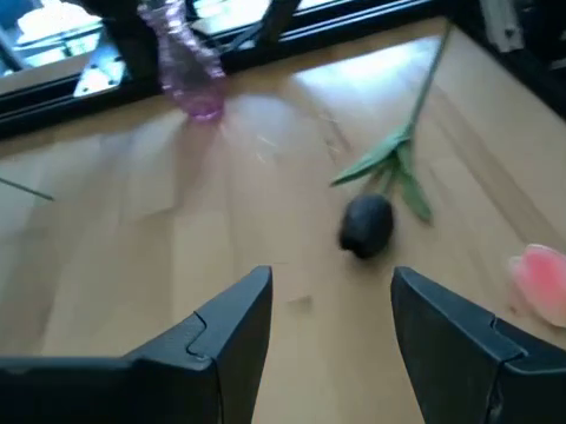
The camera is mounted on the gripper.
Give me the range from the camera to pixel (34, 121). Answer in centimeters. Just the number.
45.5
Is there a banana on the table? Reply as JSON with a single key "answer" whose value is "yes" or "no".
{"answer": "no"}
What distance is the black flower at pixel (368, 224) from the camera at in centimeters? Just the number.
23.9
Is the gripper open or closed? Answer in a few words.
The gripper is open
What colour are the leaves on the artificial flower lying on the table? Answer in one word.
Green
